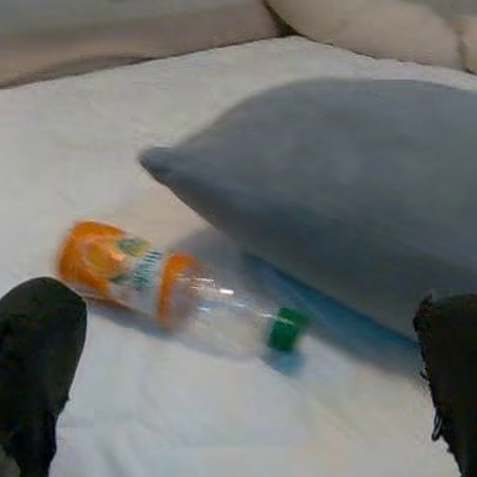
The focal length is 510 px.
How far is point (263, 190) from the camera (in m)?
0.33
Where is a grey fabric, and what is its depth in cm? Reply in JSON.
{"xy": [391, 193], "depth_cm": 28.9}
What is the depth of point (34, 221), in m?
0.48
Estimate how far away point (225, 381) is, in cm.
32.9
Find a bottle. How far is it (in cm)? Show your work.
Pixel: (109, 265)
Endpoints: (62, 243), (296, 344)
Size in pixels = √((296 - 62)² + (344 - 243)²) = 255 px
True size ≈ 17.9 cm
Distance from the camera = focal length · true size / size in pixels = 510 · 17.9 / 255 = 35.8 cm
